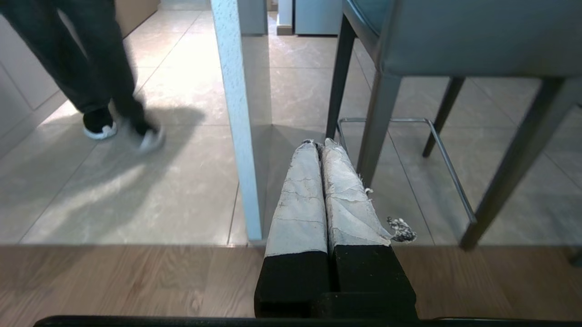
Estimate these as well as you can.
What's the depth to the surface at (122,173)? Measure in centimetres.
approx. 106.2 centimetres
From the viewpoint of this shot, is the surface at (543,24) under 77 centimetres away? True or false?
true
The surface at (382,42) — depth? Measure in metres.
approx. 0.472 metres
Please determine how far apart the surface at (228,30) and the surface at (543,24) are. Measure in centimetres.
approx. 47.6 centimetres
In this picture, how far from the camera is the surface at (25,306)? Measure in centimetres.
approx. 72.0 centimetres
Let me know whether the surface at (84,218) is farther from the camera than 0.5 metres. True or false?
true
